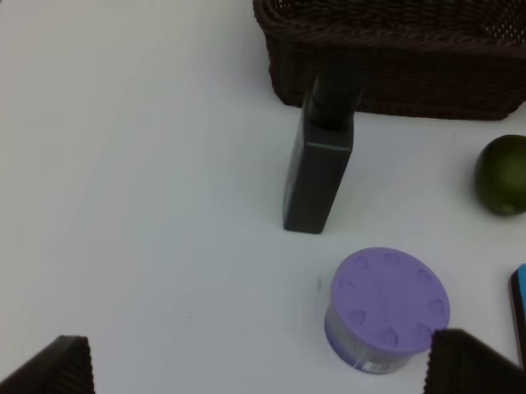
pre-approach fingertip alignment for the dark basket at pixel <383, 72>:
11.9 cm to the right, 0.5 cm up
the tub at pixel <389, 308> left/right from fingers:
9.0 cm to the right
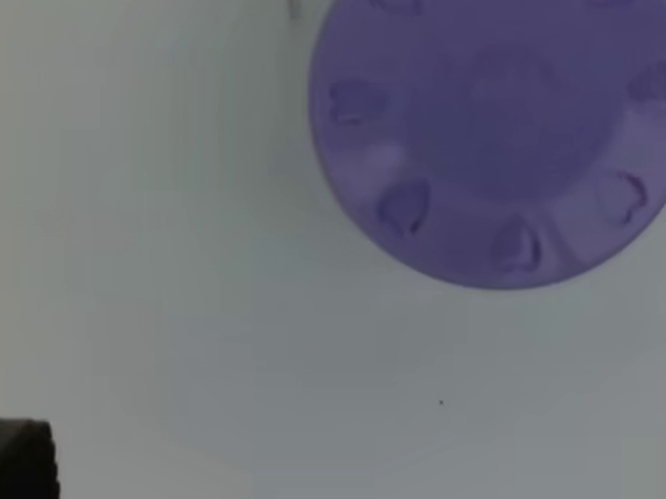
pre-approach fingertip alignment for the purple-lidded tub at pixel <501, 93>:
1.9 cm to the right, 0.2 cm up
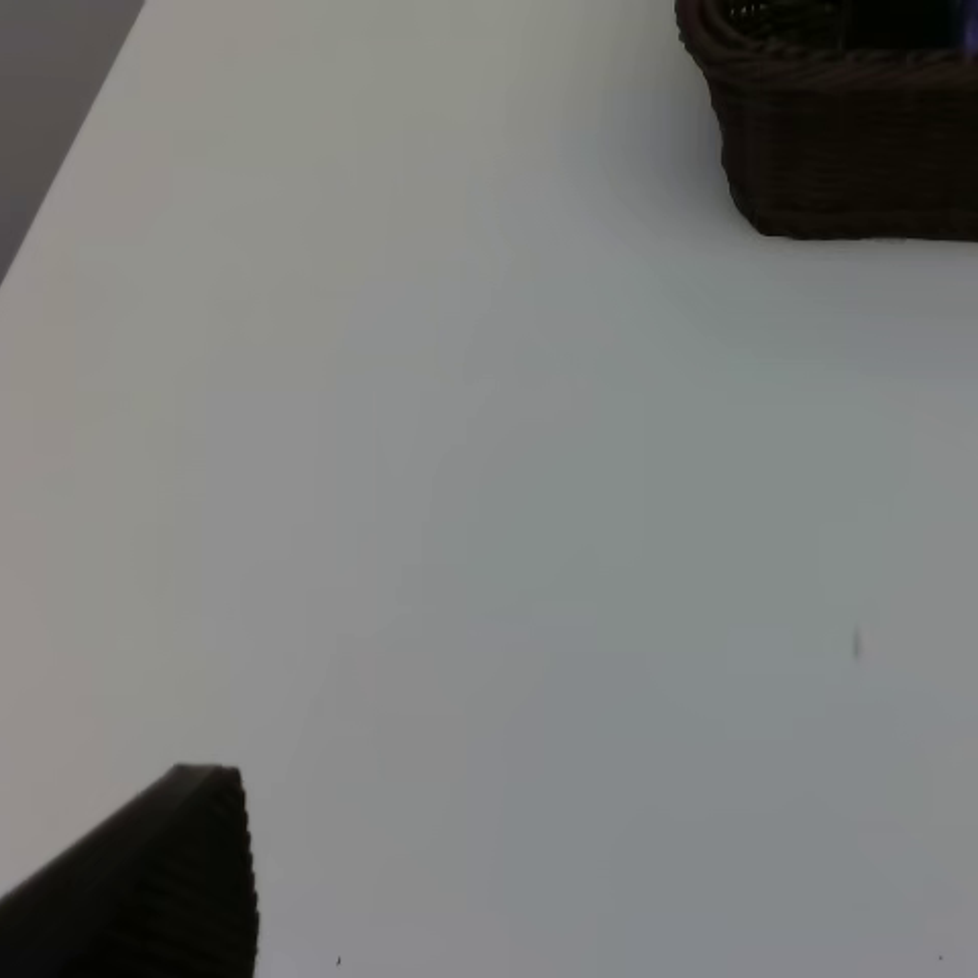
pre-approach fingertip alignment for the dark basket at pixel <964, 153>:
13.6 cm to the right, 0.9 cm up
